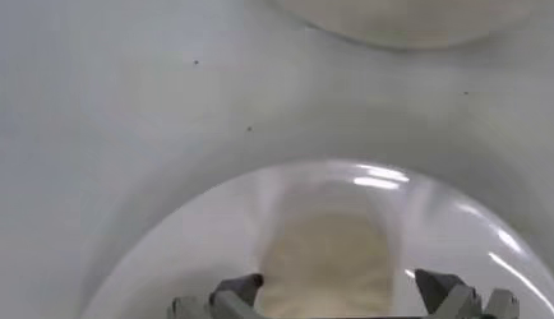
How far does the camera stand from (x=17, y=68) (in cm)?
30.8

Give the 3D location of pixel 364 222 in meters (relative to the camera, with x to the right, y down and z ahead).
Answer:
(0.054, 0.039, 0.252)

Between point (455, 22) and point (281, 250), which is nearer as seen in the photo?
point (281, 250)

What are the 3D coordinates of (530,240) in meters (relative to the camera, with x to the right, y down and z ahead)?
(0.168, 0.053, 0.256)

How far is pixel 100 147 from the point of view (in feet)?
0.956

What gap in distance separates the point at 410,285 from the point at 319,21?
0.616 ft

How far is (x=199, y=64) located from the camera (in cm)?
30.1

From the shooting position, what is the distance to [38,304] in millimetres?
270

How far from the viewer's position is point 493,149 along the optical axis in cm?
27.4

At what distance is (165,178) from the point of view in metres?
0.284

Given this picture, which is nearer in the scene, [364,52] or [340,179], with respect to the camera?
[340,179]

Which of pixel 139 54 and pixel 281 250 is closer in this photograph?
pixel 281 250

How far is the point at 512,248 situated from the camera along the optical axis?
0.237 metres

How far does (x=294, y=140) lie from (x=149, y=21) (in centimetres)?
13.2

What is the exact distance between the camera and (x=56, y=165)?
0.953ft

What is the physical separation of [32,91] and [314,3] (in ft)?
0.651

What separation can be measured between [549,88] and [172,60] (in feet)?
0.871

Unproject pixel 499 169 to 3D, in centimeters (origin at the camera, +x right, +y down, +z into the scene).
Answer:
(15.2, 0.6, 27.0)

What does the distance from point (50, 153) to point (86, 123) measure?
0.030m

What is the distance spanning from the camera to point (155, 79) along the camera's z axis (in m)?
0.301

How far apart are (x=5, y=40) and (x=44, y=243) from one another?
142 millimetres
